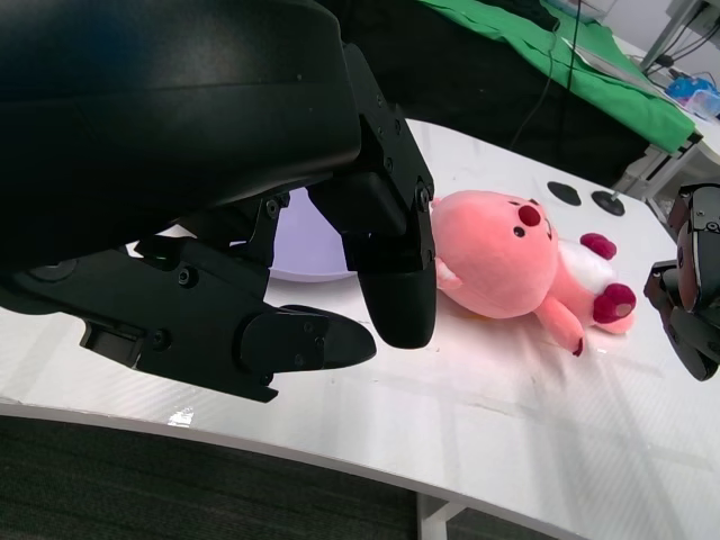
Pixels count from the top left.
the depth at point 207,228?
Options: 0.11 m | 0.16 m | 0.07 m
0.11 m
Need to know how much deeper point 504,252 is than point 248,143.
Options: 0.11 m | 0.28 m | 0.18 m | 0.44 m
0.28 m
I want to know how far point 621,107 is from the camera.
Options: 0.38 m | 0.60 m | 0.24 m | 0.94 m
0.94 m
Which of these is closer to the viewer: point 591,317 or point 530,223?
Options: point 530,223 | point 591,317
point 530,223
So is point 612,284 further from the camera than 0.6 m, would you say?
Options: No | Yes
No
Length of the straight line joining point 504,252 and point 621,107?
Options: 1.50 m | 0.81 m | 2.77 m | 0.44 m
0.81 m
